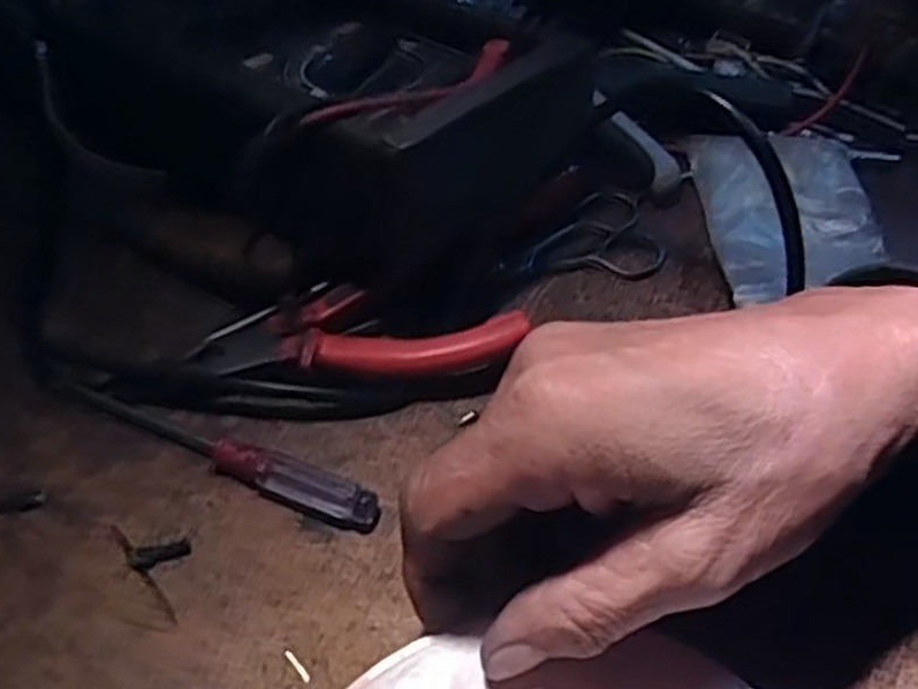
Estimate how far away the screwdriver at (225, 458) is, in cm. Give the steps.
Edge pixels: (52, 385), (379, 516)
Real size parallel to the image plane ≈ 11.7 cm
Size in the image = √((379 - 52)² + (516 - 385)²) = 352 px
Focal length ≈ 880 px
Distance = focal length × real size / size in the image = 880 × 11.7 / 352 = 29.2 cm
